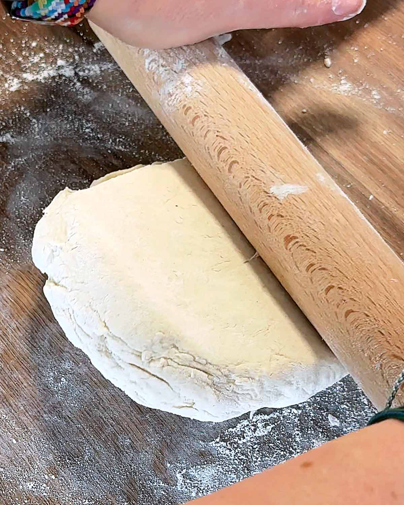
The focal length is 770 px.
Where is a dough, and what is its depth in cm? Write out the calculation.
Location: (176, 299)
Edges: (55, 200), (302, 400)
Apparent span = sqrt((302 - 55)^2 + (400 - 200)^2) = 318 px
Physical span: about 20.5 cm
Distance from the camera = focal length * physical span / apparent span = 770 * 20.5 / 318 = 49.6 cm
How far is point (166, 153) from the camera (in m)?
0.619
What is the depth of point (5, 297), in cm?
59.8
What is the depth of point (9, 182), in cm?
61.8
